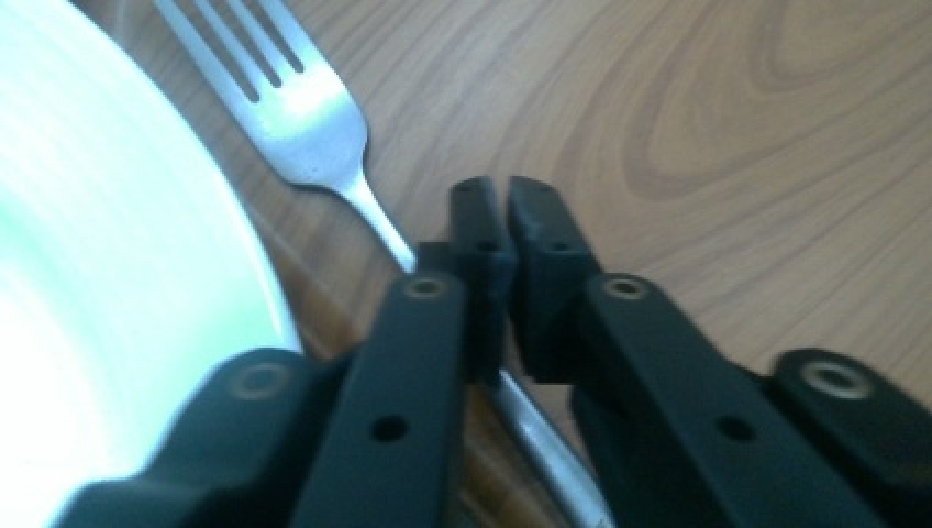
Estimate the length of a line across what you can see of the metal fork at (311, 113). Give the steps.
Physical size ≈ 2.4 cm
Endpoints: (259, 152), (346, 88)
Size in the image = √((346 − 259)² + (152 − 88)²) = 108 px
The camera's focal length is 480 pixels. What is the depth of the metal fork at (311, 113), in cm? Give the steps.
Depth = focal length × physical size ÷ size in the image = 480 × 2.4 ÷ 108 = 10.7 cm
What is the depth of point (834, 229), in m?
0.125
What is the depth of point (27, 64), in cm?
7.3
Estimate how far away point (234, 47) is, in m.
0.104
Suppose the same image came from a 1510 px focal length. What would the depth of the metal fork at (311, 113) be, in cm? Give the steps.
Depth = focal length × physical size ÷ size in the image = 1510 × 2.4 ÷ 108 = 33.6 cm
